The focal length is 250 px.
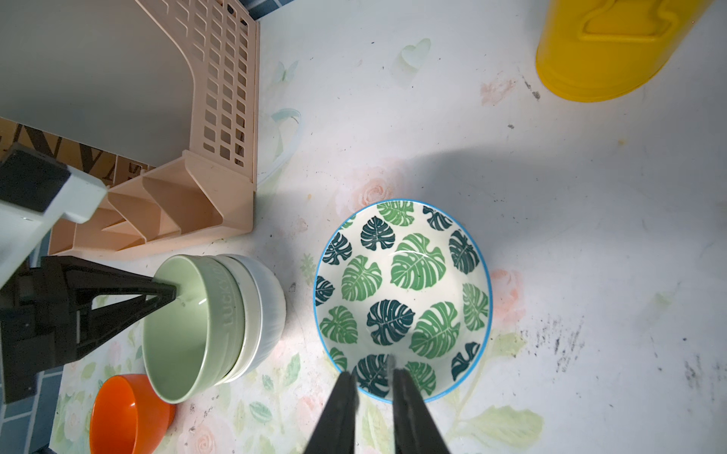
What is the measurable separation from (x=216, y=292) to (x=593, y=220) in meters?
0.31

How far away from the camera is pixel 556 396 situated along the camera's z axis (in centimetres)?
19.6

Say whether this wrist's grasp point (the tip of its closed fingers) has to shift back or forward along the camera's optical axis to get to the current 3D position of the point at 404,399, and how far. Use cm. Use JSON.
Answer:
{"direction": "back", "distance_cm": 1.9}

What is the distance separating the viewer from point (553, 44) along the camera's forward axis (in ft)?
0.66

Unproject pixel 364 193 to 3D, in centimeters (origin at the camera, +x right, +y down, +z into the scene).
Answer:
(-0.3, -4.3, 29.1)

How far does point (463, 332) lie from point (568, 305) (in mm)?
100

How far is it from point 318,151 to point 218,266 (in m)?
0.18

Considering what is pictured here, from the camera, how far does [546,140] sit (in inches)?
8.92

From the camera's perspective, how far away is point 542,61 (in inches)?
8.86

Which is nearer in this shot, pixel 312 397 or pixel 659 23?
pixel 659 23

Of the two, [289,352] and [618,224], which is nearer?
[618,224]

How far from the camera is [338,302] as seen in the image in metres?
0.20

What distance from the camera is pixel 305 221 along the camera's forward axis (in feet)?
1.05

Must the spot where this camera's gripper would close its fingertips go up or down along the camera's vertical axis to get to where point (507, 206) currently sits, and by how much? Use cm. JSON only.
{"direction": "up", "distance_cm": 7.4}

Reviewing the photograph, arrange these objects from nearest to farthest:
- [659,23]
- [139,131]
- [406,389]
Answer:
1. [406,389]
2. [659,23]
3. [139,131]

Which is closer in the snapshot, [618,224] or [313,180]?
[618,224]

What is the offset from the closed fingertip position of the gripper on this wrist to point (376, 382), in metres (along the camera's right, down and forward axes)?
(0.006, 0.042, 0.076)

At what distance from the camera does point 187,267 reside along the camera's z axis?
0.25 m

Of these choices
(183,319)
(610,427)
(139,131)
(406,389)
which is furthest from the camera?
(139,131)

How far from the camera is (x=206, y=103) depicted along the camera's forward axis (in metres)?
0.32

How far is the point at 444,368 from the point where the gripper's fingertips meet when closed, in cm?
9.0

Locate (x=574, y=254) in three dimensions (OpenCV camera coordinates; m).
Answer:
(0.168, 0.014, 0.206)

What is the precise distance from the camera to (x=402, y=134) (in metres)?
0.28

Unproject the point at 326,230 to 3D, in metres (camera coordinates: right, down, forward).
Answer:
(-0.047, -0.004, 0.304)

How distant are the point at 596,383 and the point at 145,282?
1.233 feet

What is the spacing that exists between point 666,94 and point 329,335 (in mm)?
313

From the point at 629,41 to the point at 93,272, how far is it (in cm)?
40.5
